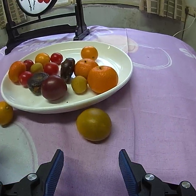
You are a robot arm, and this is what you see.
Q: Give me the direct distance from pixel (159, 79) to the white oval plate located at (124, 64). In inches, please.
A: approximately 2.9 in
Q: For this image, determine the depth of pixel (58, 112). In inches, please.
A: approximately 6.0 in
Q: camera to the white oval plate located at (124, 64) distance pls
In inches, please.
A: approximately 9.5 in
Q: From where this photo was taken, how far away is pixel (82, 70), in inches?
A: approximately 8.2 in
